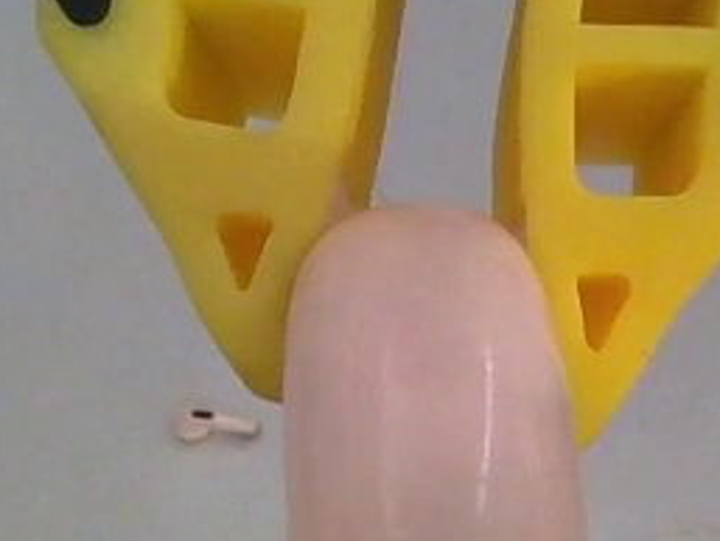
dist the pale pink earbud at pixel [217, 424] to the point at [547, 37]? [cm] ~34.1 cm
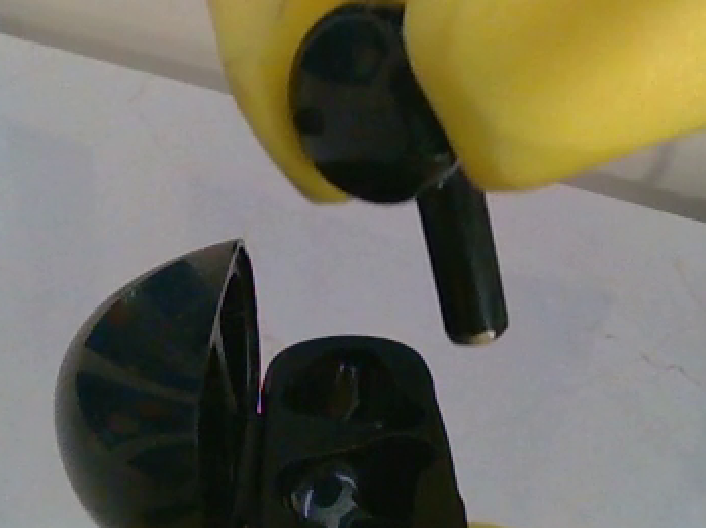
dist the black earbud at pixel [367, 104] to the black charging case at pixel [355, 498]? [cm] ~3.9 cm
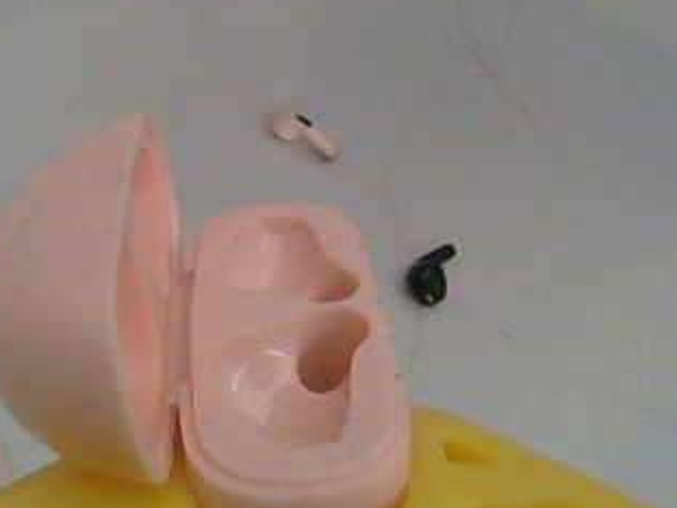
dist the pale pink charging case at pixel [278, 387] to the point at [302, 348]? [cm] ~0.5 cm
